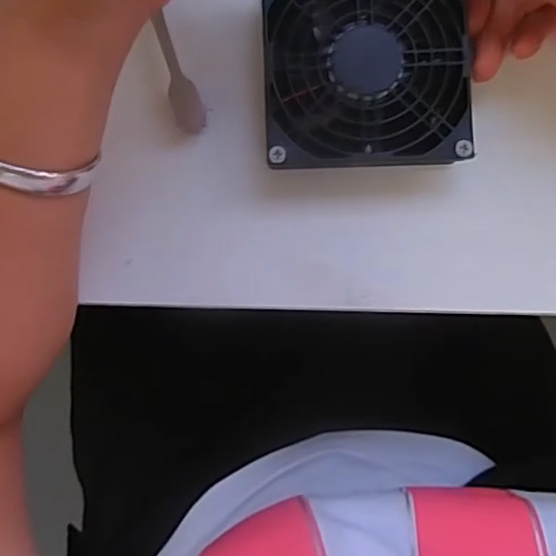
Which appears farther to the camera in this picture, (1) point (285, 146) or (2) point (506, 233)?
(2) point (506, 233)

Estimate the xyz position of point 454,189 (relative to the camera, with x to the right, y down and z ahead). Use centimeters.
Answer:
(8.8, -4.7, 29.2)

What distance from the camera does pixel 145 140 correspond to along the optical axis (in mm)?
272

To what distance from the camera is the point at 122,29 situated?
188 millimetres

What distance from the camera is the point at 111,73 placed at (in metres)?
0.213

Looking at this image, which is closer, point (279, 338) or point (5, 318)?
point (5, 318)

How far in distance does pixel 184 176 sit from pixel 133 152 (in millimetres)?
27

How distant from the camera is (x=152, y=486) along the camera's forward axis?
1.616ft

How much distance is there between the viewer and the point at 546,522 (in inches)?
11.04

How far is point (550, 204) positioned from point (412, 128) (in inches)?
3.50

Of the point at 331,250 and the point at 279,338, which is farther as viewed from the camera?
the point at 279,338

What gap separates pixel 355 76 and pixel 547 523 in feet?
0.694

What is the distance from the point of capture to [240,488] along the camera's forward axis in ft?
1.425

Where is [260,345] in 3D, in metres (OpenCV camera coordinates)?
(-0.015, 0.051, 0.513)

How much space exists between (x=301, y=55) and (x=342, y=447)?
29.1 centimetres

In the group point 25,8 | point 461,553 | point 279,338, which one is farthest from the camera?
point 279,338

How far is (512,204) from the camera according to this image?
11.58 inches

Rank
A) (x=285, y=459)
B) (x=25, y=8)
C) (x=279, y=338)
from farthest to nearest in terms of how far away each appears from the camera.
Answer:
(x=279, y=338) > (x=285, y=459) > (x=25, y=8)

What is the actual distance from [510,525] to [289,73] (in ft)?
0.719

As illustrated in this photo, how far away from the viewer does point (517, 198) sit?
29.4 cm

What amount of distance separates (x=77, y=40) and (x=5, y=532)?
19.6 centimetres

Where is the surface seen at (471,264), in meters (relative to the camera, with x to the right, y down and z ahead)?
(0.095, -0.010, 0.297)

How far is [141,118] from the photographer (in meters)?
0.270
